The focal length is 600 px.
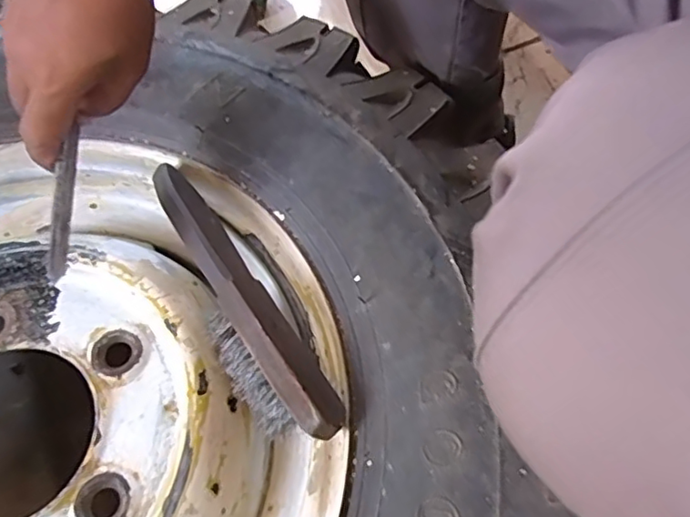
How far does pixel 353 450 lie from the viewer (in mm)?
356

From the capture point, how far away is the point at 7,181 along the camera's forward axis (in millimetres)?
475

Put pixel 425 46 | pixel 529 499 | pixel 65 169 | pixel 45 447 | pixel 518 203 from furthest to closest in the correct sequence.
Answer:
pixel 45 447
pixel 425 46
pixel 65 169
pixel 529 499
pixel 518 203

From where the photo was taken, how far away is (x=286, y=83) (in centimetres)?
45.1

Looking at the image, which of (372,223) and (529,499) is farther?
(372,223)

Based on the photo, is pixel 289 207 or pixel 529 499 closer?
pixel 529 499

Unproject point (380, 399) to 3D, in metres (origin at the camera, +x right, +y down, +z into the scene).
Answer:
(0.021, 0.084, 0.359)

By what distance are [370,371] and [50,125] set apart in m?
0.233

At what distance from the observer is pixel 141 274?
0.423 m

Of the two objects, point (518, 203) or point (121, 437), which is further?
point (121, 437)

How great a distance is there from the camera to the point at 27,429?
54.7 centimetres

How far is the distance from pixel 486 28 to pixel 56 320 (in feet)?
1.222

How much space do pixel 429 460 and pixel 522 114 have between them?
506 mm

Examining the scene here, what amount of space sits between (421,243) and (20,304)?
29.1 cm

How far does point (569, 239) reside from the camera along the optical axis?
0.120 m

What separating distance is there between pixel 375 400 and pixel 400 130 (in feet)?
0.640

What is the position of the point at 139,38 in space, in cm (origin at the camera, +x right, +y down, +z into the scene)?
(-11.3, -12.1, 33.1)

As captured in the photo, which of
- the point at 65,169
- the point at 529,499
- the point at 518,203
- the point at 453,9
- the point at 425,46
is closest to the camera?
the point at 518,203

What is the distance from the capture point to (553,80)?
0.738 metres

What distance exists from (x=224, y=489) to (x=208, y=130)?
25.4cm

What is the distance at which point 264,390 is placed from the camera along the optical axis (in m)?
0.376

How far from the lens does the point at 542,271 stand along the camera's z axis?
0.126 m

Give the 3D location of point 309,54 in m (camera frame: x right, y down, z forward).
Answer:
(-0.028, -0.165, 0.485)
